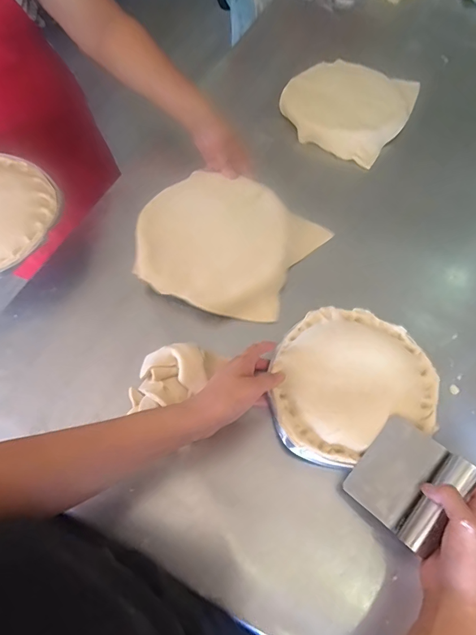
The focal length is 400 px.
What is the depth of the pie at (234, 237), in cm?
56.7
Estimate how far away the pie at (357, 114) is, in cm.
73.2
